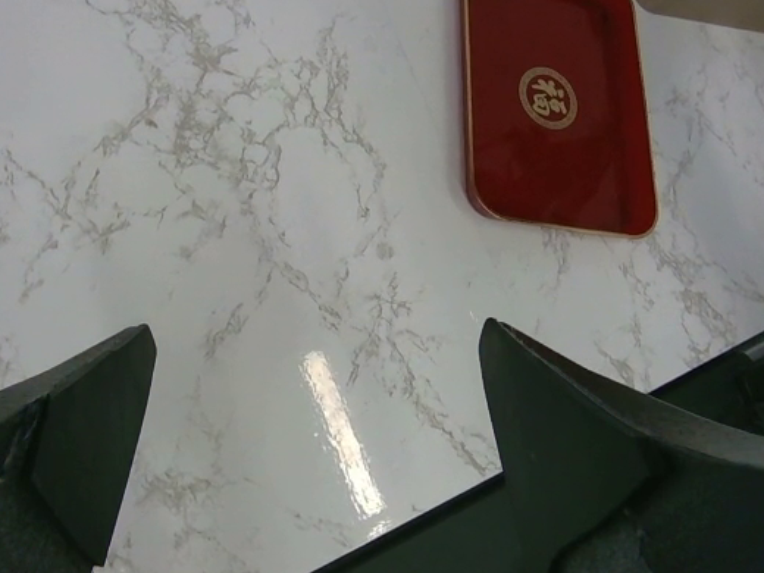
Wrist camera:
Should the gripper translate right or left in the image frame to decrease separation from the gold emblem?
Right
Considering the location of the gold emblem located at 548,96, what displacement along the camera's left/right, up/down and forward/back would the red tray located at 557,143 need to reach it?
0 centimetres to the left; 4 centimetres up; 1 centimetre forward
